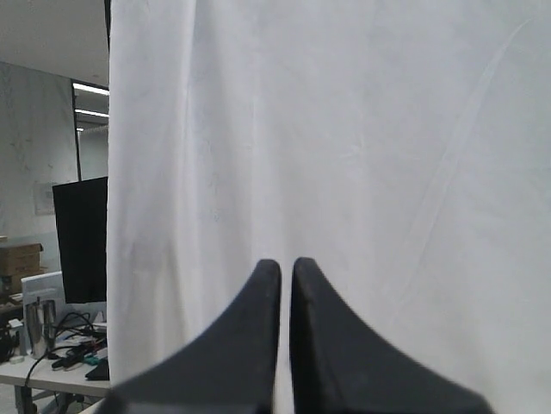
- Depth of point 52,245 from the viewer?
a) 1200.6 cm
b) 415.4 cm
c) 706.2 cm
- b)
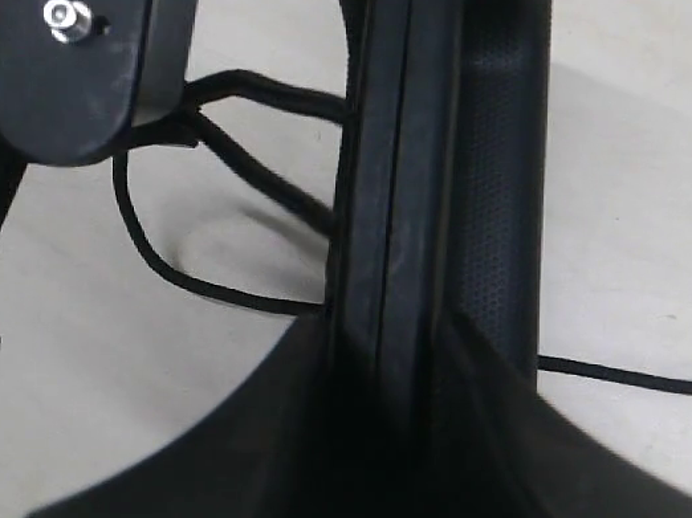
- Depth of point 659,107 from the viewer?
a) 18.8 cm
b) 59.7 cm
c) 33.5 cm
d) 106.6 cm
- c)
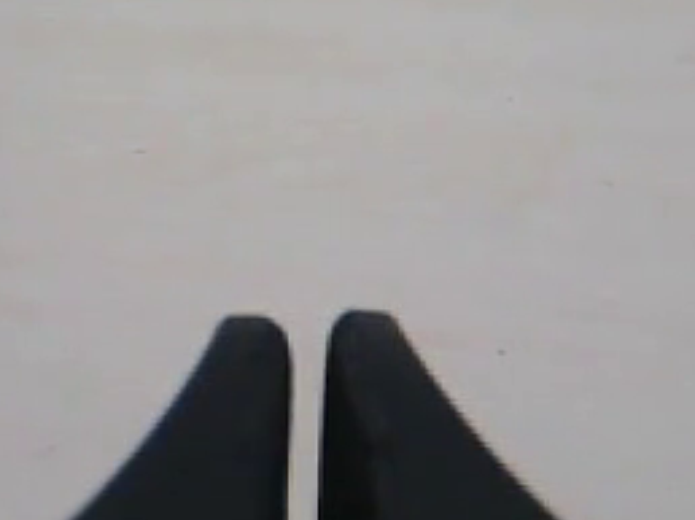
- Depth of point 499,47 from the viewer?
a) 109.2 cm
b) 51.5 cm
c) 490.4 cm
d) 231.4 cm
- b)
